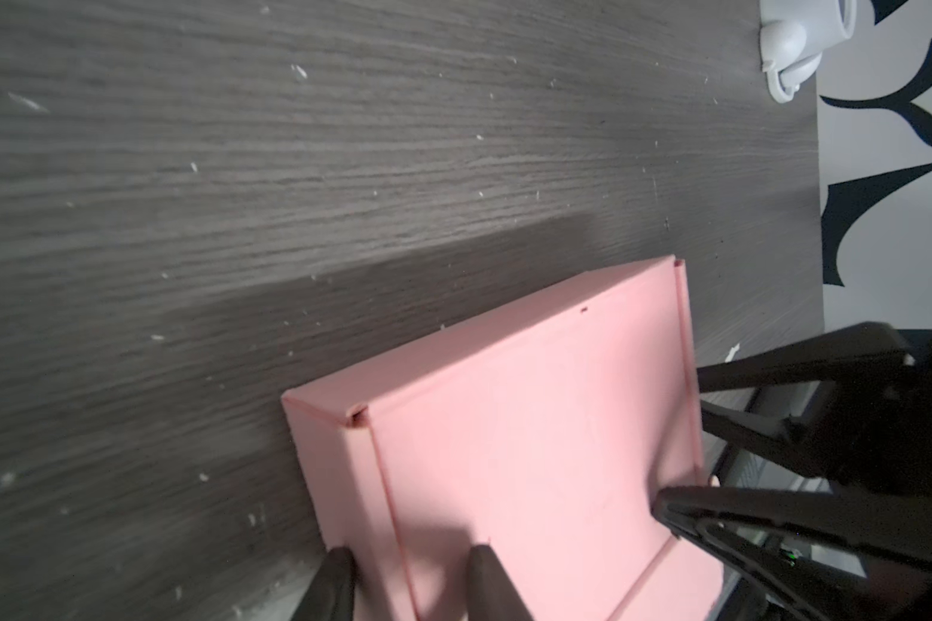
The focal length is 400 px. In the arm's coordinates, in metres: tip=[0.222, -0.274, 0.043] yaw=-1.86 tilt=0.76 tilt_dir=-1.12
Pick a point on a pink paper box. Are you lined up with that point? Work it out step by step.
Pink paper box: at (509, 434)
Going straight down, the gripper lands at: (404, 574)
Offset right in the image ≈ 0.027 m
Offset up in the image ≈ 0.029 m
Image right, in the arm's axes = (cos(yaw), sin(yaw)) = (cos(-1.86), sin(-1.86)) = (-0.285, -0.958)
Image up, in the arm's axes = (-sin(yaw), cos(yaw)) = (0.958, -0.285)
Move = offset right · image right + offset up · image up = 0.027 · (-0.285, -0.958) + 0.029 · (0.958, -0.285) = (0.020, -0.034) m
New position = tip + move = (0.222, -0.274) + (0.020, -0.034) = (0.242, -0.308) m
Distance to move = √(0.020² + (-0.034)²) = 0.039 m
Lined up (within 0.02 m)? 0.039 ≥ 0.02, so no
